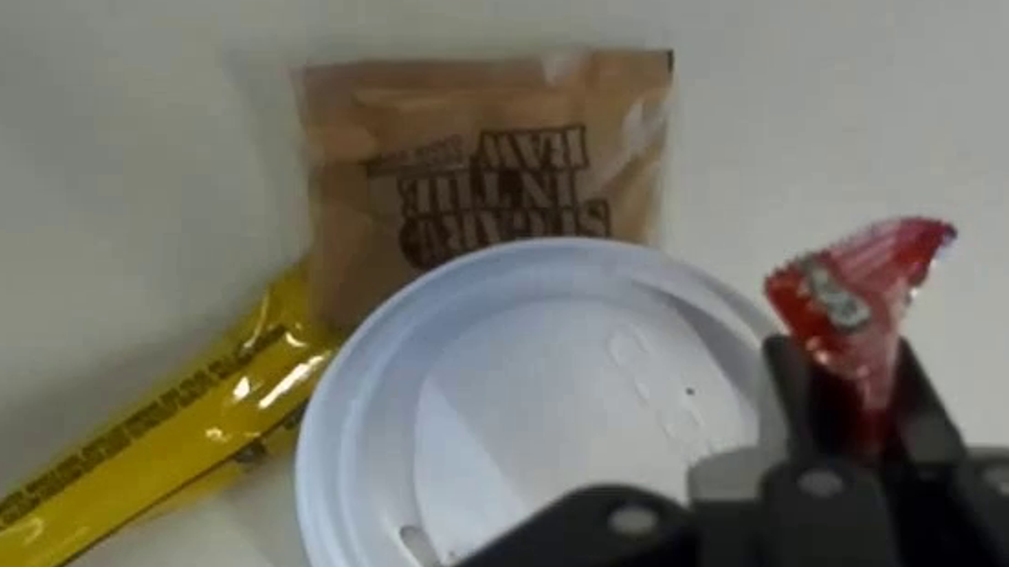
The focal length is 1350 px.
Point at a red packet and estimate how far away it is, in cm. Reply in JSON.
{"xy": [841, 290], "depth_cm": 16.0}
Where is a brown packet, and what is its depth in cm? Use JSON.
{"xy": [474, 153], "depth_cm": 22.0}
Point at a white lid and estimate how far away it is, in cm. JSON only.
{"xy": [556, 369], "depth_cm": 23.3}
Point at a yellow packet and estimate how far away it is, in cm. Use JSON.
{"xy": [180, 443], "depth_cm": 22.9}
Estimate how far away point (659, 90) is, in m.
0.222
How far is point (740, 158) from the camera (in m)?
0.230
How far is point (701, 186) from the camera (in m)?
0.232
